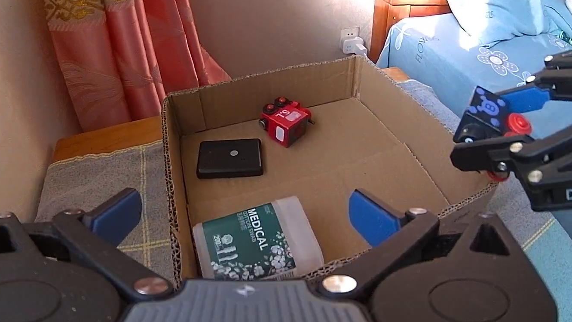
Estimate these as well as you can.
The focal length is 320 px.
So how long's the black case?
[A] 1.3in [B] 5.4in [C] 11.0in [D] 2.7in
[D] 2.7in
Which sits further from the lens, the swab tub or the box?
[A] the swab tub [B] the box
[B] the box
